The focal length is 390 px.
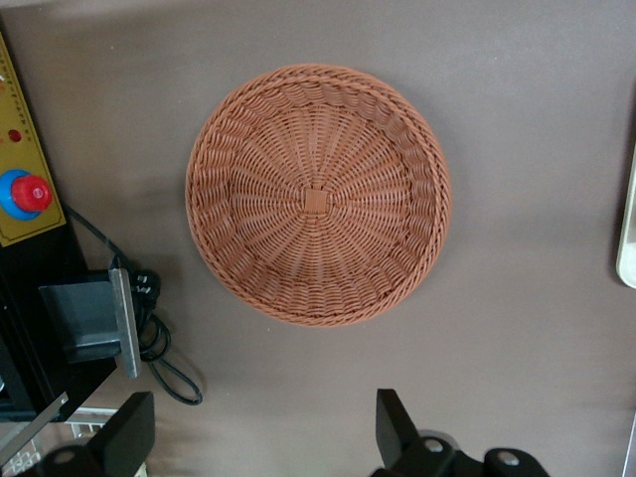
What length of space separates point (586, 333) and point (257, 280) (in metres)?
0.429

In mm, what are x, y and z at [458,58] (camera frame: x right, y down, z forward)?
(149, -200, 413)

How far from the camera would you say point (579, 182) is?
44.0 cm

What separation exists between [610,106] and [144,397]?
507 millimetres

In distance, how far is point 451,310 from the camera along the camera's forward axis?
50.5cm

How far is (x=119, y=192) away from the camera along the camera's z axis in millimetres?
502

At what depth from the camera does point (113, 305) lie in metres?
0.491

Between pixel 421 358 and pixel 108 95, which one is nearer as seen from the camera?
pixel 108 95

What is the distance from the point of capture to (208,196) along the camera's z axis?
45.1 cm

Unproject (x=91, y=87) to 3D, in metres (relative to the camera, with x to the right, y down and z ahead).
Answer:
(-0.277, -0.188, 0.464)

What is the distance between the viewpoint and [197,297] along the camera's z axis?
0.539m

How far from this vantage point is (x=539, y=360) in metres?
0.515

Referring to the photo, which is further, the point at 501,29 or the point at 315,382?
the point at 315,382

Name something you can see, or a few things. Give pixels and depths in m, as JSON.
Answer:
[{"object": "basket", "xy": [319, 195], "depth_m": 0.459}]

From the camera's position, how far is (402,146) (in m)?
0.419

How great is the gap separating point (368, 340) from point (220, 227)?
0.251 m

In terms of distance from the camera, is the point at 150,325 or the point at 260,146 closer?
the point at 260,146

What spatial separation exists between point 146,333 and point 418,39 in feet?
1.727
